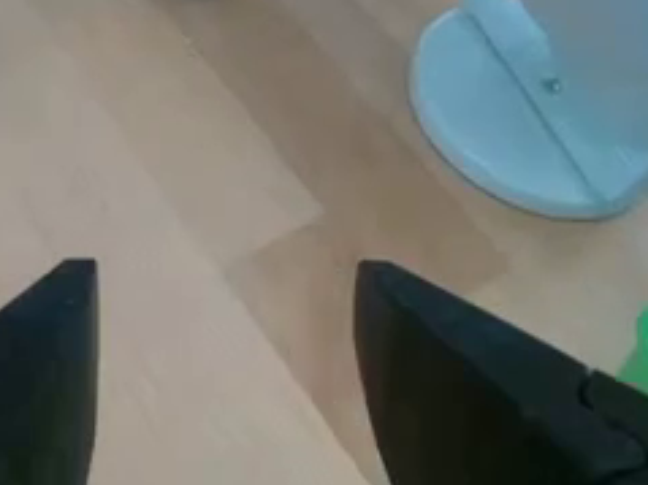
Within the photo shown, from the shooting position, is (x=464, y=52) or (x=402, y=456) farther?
(x=464, y=52)

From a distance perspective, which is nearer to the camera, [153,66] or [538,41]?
[153,66]

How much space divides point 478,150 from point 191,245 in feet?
0.384

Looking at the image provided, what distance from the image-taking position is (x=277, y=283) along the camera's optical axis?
293 mm

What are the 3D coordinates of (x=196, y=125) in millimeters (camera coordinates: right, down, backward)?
(-46, -42, -316)

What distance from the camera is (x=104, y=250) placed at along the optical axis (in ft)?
0.915

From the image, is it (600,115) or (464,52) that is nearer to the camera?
(600,115)

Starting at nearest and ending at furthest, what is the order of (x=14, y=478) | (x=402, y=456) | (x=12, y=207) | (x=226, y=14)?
(x=14, y=478)
(x=402, y=456)
(x=12, y=207)
(x=226, y=14)

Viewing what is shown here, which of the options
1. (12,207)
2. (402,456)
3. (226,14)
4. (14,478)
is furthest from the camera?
(226,14)

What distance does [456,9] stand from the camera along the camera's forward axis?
37.6 centimetres

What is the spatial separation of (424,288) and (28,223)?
0.204 metres

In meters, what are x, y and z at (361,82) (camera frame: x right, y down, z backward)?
(0.014, -0.063, -0.352)

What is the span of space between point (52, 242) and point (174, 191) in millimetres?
47

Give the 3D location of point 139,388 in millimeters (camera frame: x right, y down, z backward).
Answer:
(-54, 43, -259)

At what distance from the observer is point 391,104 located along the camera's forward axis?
1.151 feet

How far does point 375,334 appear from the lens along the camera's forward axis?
0.340 feet

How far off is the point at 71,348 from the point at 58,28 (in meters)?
0.268

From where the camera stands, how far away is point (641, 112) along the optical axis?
12.14 inches

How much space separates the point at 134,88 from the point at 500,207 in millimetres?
141

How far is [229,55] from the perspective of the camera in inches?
13.38

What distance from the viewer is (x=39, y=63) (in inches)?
12.18

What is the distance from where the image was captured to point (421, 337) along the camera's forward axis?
91 mm

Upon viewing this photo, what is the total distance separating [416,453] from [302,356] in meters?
0.189
